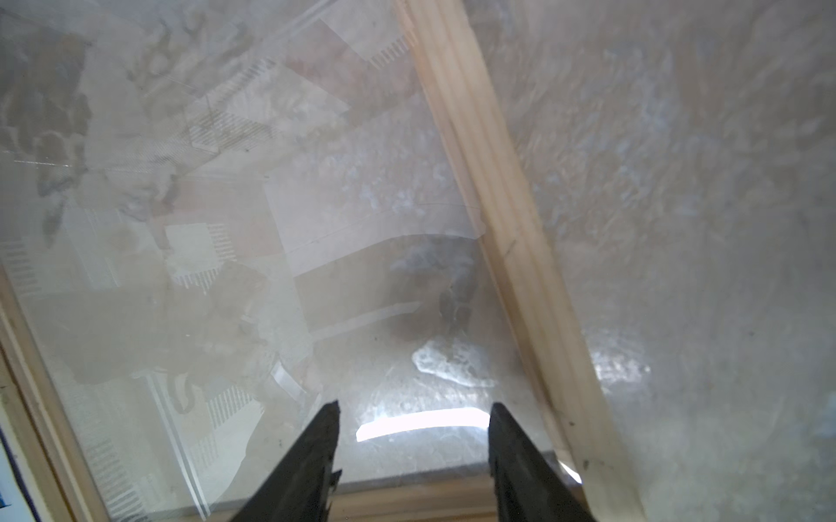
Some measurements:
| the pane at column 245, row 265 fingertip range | 101 millimeters |
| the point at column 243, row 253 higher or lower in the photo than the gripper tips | higher |
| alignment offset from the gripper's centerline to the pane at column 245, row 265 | left: 77 millimeters, up: 22 millimeters |
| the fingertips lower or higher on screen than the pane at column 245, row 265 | lower |
